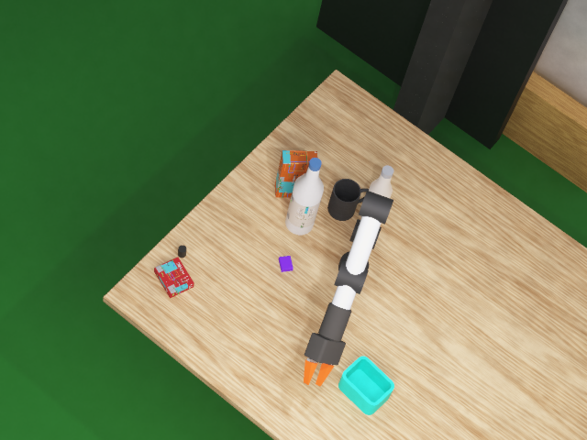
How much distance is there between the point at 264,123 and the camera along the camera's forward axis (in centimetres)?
447.6

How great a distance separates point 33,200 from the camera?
4199 millimetres

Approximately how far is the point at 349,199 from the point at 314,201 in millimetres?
233

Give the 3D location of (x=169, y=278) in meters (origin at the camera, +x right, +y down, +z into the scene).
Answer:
(-0.316, 0.148, 3.137)

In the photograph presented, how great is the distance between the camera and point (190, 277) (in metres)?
3.146

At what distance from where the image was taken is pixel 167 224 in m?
4.220

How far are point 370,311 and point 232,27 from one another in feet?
5.975

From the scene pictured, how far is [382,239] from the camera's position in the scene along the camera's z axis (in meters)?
3.302

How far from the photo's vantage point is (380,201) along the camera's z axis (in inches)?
107.80

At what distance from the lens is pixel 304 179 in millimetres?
3091

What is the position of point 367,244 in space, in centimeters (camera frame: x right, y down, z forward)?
(16.6, 5.5, 277.4)

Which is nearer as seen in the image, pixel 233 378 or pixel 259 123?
pixel 233 378

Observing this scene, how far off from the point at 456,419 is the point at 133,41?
7.047ft

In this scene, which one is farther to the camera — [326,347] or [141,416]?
[141,416]

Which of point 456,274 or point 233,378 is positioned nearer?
point 233,378

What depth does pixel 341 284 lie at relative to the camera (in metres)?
2.811

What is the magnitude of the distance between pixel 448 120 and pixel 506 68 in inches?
17.91

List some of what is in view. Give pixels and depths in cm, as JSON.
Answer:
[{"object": "mug", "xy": [345, 199], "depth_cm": 334.5}, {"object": "bottle", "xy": [305, 200], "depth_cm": 312.1}]
